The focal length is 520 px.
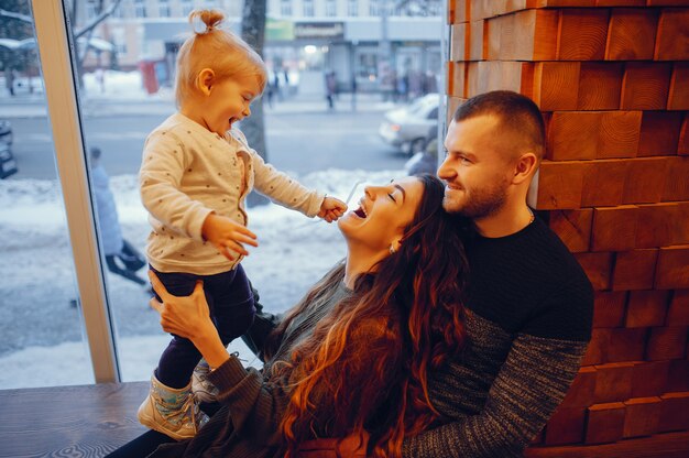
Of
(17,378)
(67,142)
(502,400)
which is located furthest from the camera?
(17,378)

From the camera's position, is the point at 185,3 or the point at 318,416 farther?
the point at 185,3

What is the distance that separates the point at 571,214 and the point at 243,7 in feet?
4.92

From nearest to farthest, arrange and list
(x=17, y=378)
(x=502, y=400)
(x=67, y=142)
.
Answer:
(x=502, y=400), (x=67, y=142), (x=17, y=378)

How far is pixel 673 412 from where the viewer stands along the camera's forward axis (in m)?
1.55

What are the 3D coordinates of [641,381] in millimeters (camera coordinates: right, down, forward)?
(863, 444, 1508)

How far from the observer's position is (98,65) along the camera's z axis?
6.64ft

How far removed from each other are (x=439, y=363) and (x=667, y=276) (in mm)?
689

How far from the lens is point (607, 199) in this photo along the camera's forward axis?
1328mm

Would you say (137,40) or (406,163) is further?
(406,163)

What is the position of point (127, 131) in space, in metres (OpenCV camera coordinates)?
(-0.99, -0.45, 2.37)

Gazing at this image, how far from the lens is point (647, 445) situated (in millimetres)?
1549

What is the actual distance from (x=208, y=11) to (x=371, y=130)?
1998 mm

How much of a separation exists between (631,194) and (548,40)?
0.46 m

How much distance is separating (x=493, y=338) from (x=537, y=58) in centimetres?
67

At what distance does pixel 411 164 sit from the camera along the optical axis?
2535mm

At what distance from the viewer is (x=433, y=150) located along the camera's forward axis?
238cm

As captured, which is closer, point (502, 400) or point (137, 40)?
point (502, 400)

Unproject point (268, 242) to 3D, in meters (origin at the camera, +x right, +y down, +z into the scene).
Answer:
(-0.44, 0.08, 3.01)

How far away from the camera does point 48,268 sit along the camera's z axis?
280cm

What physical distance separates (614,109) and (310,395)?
40.4 inches

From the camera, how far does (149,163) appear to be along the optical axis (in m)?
1.17

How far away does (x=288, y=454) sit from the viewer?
1.26 meters
